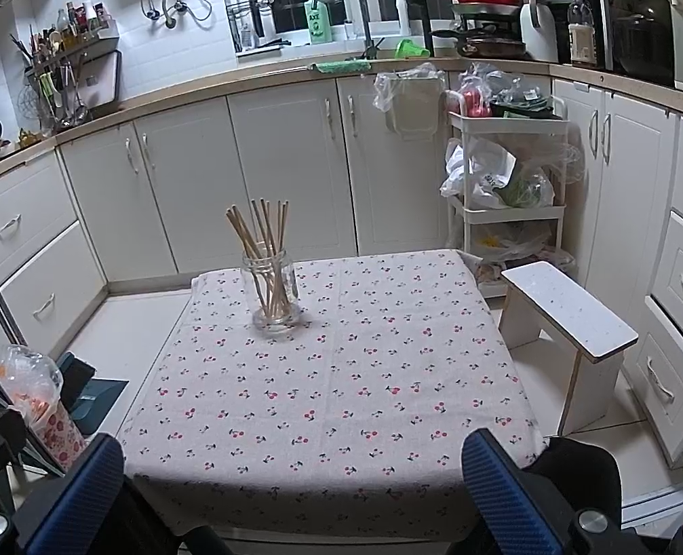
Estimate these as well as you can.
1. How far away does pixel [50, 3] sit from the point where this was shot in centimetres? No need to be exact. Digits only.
145
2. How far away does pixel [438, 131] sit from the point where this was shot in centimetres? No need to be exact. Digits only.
130
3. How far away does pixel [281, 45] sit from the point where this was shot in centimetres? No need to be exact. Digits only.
173
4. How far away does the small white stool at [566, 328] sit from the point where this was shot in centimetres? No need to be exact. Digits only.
85
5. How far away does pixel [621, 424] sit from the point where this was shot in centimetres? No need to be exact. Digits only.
88
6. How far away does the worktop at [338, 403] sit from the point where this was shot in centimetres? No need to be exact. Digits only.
51
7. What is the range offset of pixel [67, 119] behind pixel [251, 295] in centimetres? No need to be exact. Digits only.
91
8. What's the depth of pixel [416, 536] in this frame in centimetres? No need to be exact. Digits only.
42
